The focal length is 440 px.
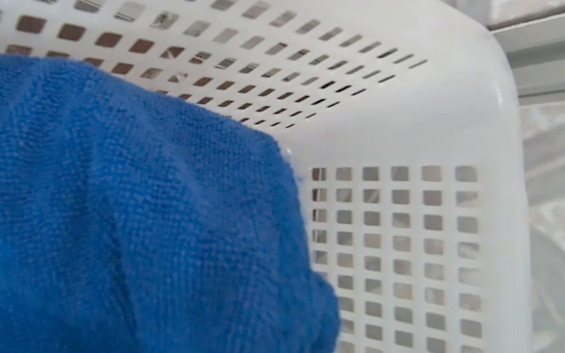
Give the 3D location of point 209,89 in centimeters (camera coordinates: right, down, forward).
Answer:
(-2.8, -3.1, 16.1)

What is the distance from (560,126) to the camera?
0.247 m

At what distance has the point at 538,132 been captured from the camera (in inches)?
9.97

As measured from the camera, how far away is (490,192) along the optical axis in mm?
205

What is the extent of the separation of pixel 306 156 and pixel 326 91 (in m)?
0.059

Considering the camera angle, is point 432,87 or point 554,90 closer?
point 432,87

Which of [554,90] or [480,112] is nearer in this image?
[480,112]

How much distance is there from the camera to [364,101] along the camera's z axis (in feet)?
0.688

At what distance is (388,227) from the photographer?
8.90 inches

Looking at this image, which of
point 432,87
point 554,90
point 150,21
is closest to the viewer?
point 150,21

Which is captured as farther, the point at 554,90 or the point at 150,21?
the point at 554,90

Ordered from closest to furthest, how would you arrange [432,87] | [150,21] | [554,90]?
[150,21]
[432,87]
[554,90]

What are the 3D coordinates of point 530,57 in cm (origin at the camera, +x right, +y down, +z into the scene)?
(12.1, -5.6, 23.9)

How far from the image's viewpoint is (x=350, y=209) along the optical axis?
0.235 m

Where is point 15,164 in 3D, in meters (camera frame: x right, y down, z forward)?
(-0.058, -0.002, 0.087)

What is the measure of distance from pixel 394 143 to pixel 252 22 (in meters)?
0.116

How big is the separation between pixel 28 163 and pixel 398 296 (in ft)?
0.608

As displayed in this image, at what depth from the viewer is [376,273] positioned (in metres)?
0.230

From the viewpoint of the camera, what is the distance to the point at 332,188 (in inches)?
9.45

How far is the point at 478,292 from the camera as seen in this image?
0.686ft

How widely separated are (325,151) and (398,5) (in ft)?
0.341

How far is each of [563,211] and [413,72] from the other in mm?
117

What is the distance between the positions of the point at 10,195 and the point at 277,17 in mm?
85
